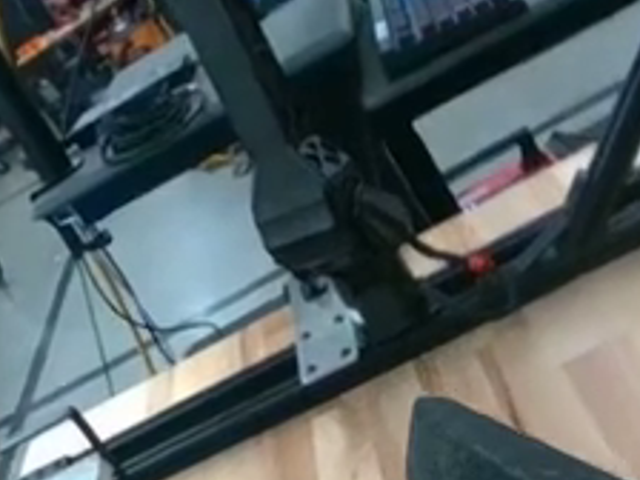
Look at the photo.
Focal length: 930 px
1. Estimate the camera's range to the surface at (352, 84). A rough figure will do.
approx. 111 cm
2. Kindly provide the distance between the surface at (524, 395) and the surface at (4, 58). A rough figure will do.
approx. 82 cm
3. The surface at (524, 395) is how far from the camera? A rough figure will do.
approx. 63 cm
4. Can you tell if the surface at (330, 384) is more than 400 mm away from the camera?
yes
